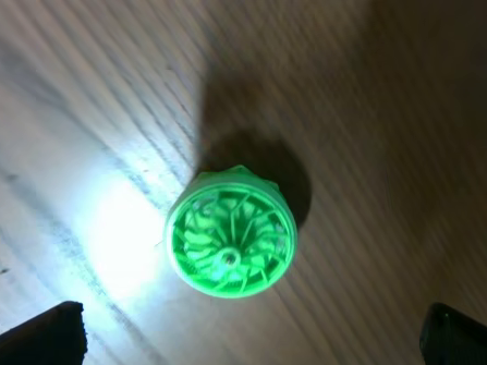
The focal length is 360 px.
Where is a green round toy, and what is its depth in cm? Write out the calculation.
Location: (231, 234)
Edge pixels: (171, 262), (286, 204)
Apparent size = √((286 - 171)² + (262 - 204)²) = 129 px
Actual size ≈ 5.0 cm
Distance = focal length × actual size / apparent size = 360 × 5.0 / 129 = 14.0 cm
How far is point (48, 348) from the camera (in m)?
0.083
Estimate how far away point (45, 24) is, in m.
0.133
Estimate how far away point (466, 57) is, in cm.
13.8
